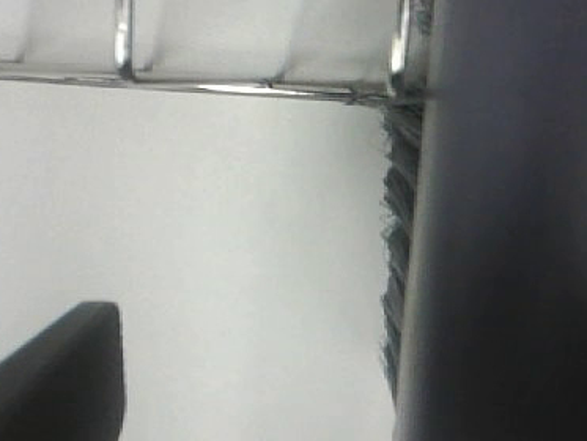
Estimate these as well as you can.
The 3D distance between the surface at [252, 352] and the surface at [77, 87] comes to 0.09 meters.
For the surface at [317, 229] versus the surface at [575, 422], the deeper object is the surface at [317, 229].
Relative to the camera, the surface at [252, 352] sits at a depth of 0.23 meters.
The camera is separated from the surface at [373, 7] by 0.19 meters.
Along the camera's viewing axis, the surface at [77, 87] is 0.21 meters out.
Measured from the camera, the surface at [340, 125] is 0.20 meters away.
The camera sees the surface at [81, 82] at a depth of 0.21 meters.
